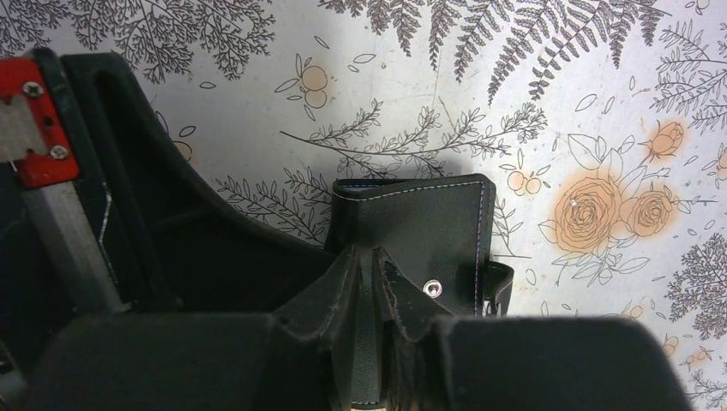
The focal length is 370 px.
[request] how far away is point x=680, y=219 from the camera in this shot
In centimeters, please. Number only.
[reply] 20.8
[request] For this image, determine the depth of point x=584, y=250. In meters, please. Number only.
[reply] 0.199
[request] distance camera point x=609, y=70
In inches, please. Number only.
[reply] 6.9
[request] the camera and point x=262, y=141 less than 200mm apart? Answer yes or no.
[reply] Yes.
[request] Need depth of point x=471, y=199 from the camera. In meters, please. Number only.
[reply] 0.160
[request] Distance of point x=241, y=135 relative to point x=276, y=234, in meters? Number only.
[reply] 0.053
